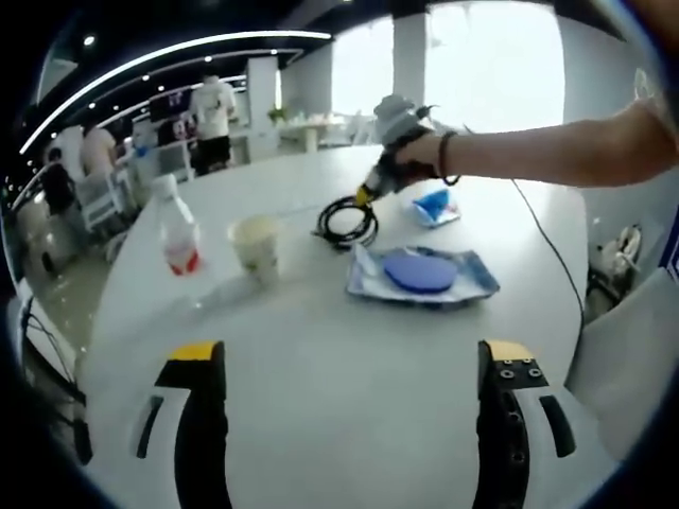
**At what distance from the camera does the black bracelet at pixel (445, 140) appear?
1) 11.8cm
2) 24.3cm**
2) 24.3cm

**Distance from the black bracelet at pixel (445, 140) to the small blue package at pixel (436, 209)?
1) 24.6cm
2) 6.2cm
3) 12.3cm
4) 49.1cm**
1) 24.6cm

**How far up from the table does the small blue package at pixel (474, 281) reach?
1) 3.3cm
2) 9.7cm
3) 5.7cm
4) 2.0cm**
4) 2.0cm

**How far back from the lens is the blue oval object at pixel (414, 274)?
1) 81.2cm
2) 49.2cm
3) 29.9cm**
3) 29.9cm

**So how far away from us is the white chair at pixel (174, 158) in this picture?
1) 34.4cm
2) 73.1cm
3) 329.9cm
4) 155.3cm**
4) 155.3cm

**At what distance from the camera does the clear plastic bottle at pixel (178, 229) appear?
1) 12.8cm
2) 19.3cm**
2) 19.3cm

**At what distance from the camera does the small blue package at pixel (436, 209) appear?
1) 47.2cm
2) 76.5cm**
1) 47.2cm

